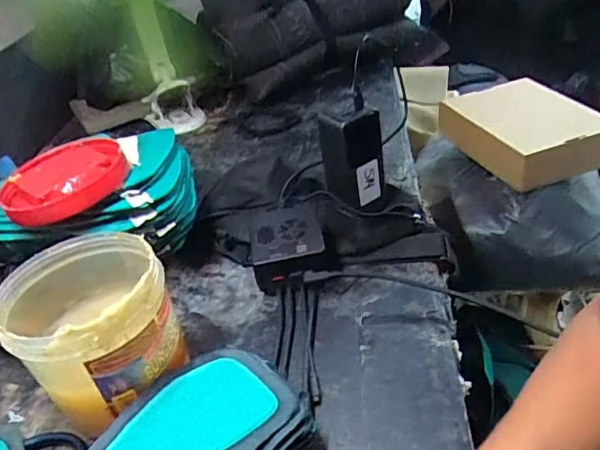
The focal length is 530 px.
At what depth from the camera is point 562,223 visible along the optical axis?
0.880 m

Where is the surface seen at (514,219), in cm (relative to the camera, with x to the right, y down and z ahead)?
(36.4, -0.9, 88.7)

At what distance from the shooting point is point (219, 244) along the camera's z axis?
619mm

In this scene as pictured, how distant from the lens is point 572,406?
0.328m

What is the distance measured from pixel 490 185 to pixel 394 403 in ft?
1.937

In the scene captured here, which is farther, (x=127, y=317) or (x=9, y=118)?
(x=9, y=118)

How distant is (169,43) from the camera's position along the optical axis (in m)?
0.956

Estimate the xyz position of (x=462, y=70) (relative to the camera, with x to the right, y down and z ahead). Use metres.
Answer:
(0.407, -0.388, 1.313)

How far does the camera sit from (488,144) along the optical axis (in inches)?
34.63

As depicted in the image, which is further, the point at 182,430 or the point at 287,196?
the point at 287,196

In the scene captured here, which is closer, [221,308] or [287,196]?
[221,308]

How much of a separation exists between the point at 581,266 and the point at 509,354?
7.70 inches

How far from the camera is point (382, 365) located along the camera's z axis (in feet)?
1.503

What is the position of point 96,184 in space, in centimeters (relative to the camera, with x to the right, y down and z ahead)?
(-19.2, -3.8, 51.6)

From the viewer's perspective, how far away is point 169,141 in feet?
2.076

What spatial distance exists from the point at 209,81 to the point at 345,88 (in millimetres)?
263

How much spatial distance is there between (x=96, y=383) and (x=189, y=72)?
721mm

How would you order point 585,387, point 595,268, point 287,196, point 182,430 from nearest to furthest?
point 585,387, point 182,430, point 287,196, point 595,268

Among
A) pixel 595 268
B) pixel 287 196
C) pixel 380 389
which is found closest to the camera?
pixel 380 389

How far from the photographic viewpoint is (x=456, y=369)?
1.462 feet

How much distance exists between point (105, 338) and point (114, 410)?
0.074 m

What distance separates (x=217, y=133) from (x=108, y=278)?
1.494 ft

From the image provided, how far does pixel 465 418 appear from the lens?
406 millimetres
